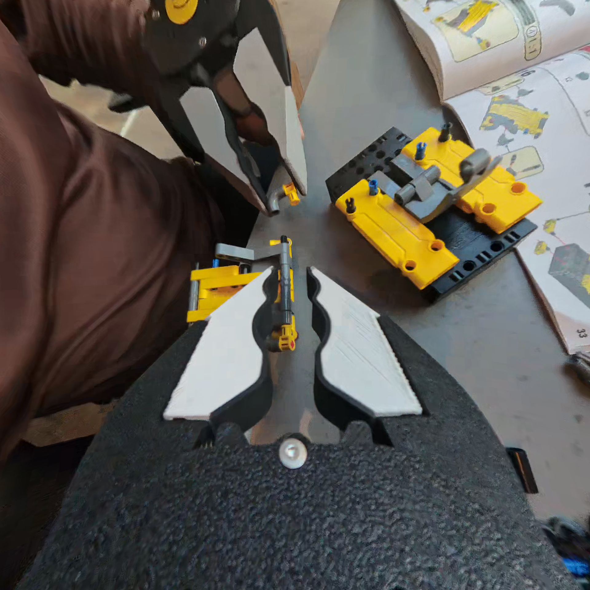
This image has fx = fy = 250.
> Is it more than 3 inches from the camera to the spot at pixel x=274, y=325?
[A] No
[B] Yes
B
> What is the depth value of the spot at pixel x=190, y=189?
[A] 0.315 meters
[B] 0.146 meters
A
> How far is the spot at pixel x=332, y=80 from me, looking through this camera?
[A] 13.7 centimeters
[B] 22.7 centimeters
B
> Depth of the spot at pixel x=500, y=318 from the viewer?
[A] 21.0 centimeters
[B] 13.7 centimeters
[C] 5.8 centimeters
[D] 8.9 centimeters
B
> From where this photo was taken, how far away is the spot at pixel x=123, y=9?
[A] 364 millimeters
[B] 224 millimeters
B
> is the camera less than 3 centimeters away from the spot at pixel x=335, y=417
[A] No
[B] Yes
A
